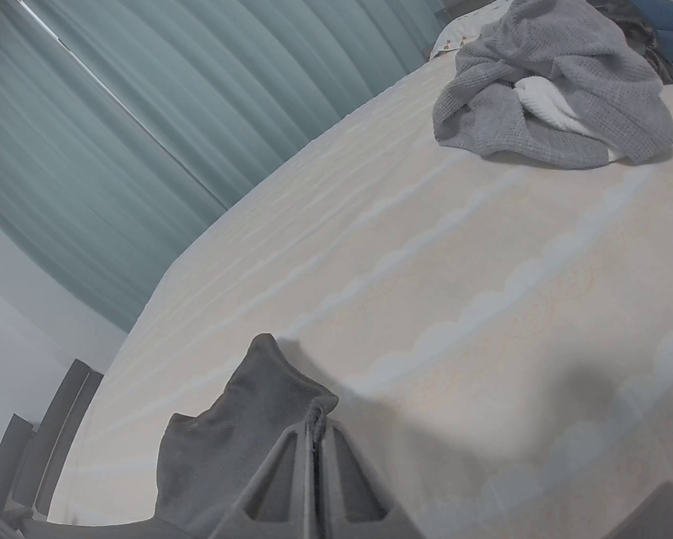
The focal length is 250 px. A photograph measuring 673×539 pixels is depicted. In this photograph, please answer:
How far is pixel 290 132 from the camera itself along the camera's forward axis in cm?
122.0

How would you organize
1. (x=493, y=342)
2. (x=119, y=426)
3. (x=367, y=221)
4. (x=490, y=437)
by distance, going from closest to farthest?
1. (x=490, y=437)
2. (x=493, y=342)
3. (x=367, y=221)
4. (x=119, y=426)

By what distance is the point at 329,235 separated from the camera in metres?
0.278

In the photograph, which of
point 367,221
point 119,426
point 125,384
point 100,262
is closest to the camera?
point 367,221

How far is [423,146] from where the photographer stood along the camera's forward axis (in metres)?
0.293

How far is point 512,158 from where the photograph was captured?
18.2 cm

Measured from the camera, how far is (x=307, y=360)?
169mm

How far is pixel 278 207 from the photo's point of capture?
0.522m

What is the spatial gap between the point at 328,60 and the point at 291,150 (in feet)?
1.620

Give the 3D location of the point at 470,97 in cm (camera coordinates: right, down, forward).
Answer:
(14.2, -17.9, 22.5)

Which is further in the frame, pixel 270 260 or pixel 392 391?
pixel 270 260

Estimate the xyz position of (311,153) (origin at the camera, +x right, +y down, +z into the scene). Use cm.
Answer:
(-7.4, -37.1, 77.6)

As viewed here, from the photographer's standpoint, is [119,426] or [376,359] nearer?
[376,359]

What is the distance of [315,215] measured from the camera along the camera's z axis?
350mm

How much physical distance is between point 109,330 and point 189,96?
2086 millimetres

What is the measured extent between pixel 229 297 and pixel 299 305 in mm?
169

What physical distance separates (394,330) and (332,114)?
1341 mm

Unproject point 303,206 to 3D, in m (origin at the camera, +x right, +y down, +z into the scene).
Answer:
(-0.053, -0.104, 0.415)

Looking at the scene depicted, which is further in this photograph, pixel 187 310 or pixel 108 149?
pixel 108 149

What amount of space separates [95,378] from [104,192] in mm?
1432

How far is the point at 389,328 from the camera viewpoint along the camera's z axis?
149 mm

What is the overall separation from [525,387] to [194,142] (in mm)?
1548

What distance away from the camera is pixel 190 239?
1.455 metres
